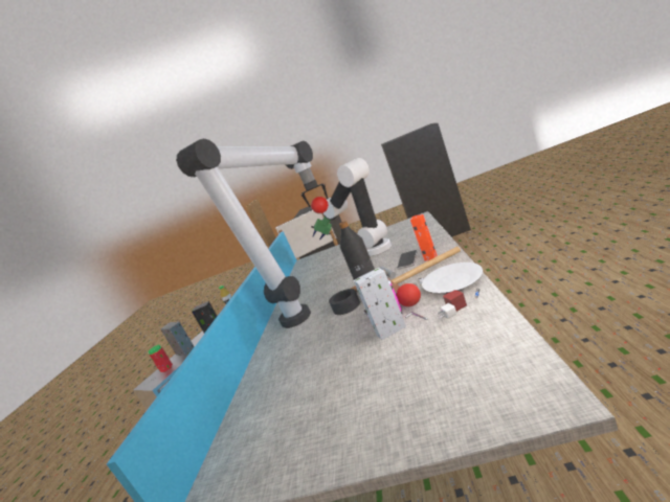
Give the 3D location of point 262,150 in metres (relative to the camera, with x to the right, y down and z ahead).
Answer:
(-0.284, -0.394, 1.410)

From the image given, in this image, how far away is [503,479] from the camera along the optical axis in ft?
4.18

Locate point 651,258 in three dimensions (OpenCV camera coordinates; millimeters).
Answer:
(1810, 45, 2065)

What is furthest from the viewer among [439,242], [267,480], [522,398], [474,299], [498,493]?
[439,242]

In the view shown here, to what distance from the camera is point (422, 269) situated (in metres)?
1.39

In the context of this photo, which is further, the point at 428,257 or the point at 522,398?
the point at 428,257

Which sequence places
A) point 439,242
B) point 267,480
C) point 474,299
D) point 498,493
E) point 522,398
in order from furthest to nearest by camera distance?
point 439,242
point 498,493
point 474,299
point 267,480
point 522,398

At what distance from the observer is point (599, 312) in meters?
1.84

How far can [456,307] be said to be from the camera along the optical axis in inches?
41.39

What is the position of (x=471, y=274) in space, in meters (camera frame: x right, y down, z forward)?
(0.458, 0.079, 1.210)

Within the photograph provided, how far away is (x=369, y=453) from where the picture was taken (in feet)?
2.36

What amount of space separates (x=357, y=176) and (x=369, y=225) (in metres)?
0.25

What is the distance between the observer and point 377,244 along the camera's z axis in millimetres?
1789

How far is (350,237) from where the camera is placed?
1256mm

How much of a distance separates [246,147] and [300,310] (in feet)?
2.15

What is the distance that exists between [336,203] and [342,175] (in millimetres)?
262

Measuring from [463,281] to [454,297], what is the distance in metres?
0.17

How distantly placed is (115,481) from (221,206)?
1958 millimetres

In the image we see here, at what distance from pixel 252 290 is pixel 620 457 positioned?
1420 mm

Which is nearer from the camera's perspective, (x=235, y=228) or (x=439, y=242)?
(x=235, y=228)

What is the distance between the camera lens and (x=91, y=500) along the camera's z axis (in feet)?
6.71

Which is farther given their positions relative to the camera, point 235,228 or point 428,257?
point 428,257

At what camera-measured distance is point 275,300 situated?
139.0 centimetres
